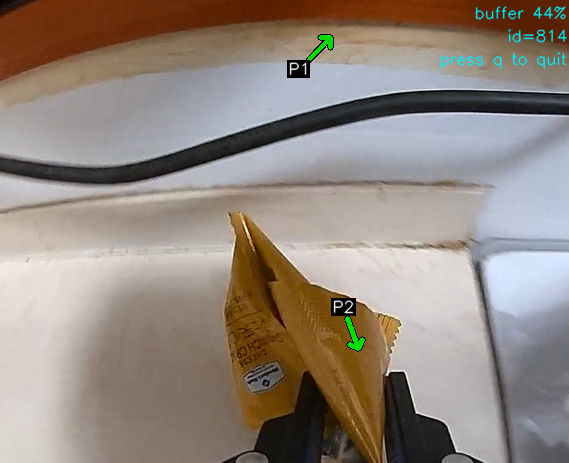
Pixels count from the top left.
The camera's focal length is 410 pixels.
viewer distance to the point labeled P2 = 10.2 cm
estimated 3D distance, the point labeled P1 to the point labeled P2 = 9.2 cm
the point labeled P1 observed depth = 11.8 cm
